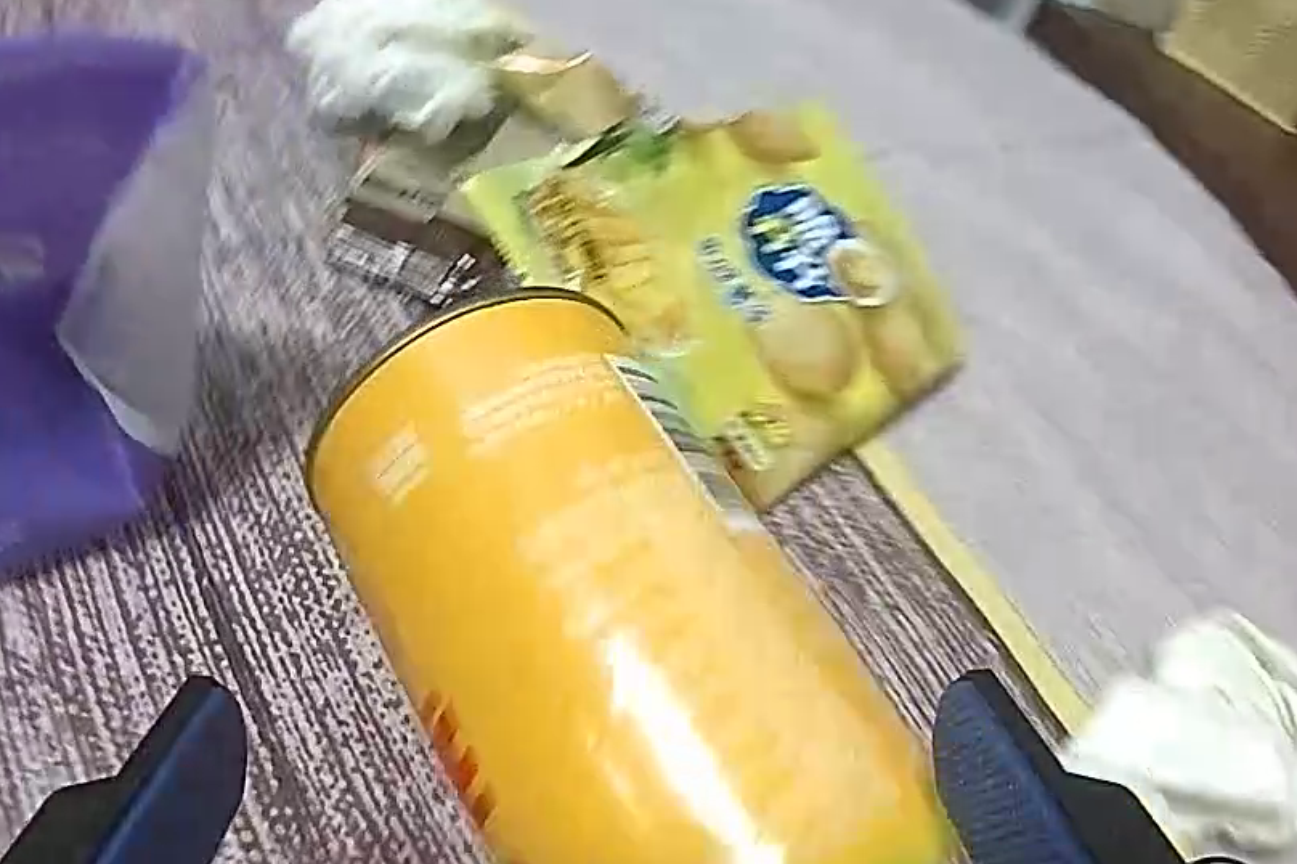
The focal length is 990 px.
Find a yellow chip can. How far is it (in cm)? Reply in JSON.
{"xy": [699, 789], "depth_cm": 11.8}
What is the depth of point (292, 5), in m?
0.344
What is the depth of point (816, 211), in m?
0.279
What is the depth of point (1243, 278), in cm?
39.1
